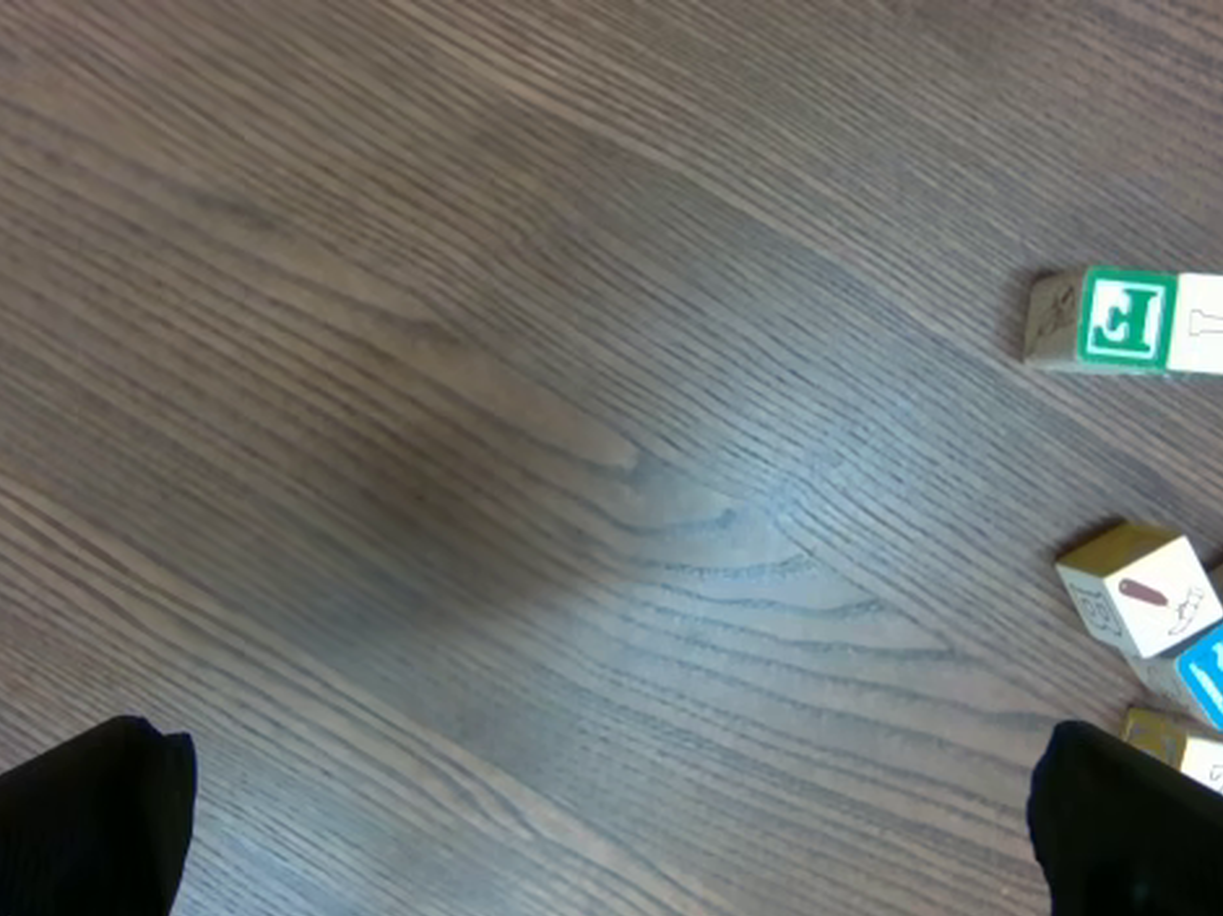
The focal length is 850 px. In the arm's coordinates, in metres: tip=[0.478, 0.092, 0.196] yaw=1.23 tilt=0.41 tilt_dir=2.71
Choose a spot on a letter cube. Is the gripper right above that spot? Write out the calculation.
Letter cube: pixel (1117, 321)
Where the gripper would land: (556, 542)
Gap right in the picture ≈ 0.175 m
Gap up in the picture ≈ 0.076 m
Picture right, in the arm's axes = (cos(yaw), sin(yaw)) = (cos(1.23), sin(1.23)) = (0.334, 0.942)
Picture up, in the arm's axes = (-sin(yaw), cos(yaw)) = (-0.942, 0.334)
Move = gap right × picture right + gap up × picture up = 0.175 × (0.334, 0.942) + 0.076 × (-0.942, 0.334) = (-0.013, 0.190) m
New position = tip + move = (0.478, 0.092) + (-0.013, 0.190) = (0.465, 0.282) m
Distance to move = √((-0.013)² + 0.190²) = 0.190 m
Lined up (within 0.02 m)? 0.190 ≥ 0.02, so no
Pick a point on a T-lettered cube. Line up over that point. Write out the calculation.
T-lettered cube: pixel (1135, 576)
Where the gripper would land: (556, 542)
Gap right in the picture ≈ 0.186 m
Gap up in the picture ≈ -0.005 m
Picture right, in the arm's axes = (cos(yaw), sin(yaw)) = (cos(1.23), sin(1.23)) = (0.334, 0.942)
Picture up, in the arm's axes = (-sin(yaw), cos(yaw)) = (-0.942, 0.334)
Move = gap right × picture right + gap up × picture up = 0.186 × (0.334, 0.942) + (-0.005) × (-0.942, 0.334) = (0.067, 0.174) m
New position = tip + move = (0.478, 0.092) + (0.067, 0.174) = (0.545, 0.266) m
Distance to move = √(0.067² + 0.174²) = 0.186 m
Lined up before the move (within 0.02 m)? 0.186 ≥ 0.02, so no
